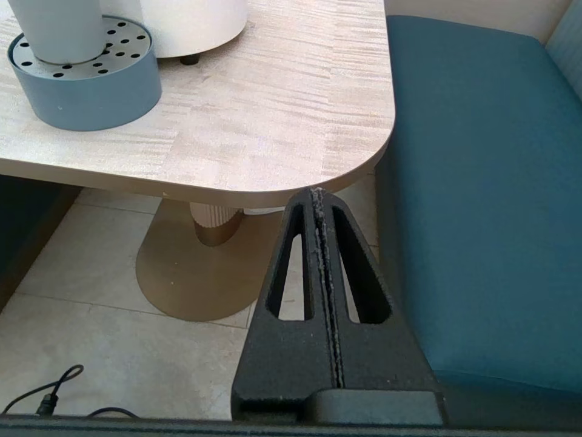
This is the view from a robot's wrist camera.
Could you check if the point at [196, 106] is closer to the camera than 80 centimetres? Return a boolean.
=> true
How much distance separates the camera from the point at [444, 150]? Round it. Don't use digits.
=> seventy-seven centimetres
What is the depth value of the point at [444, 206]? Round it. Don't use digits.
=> sixty-seven centimetres
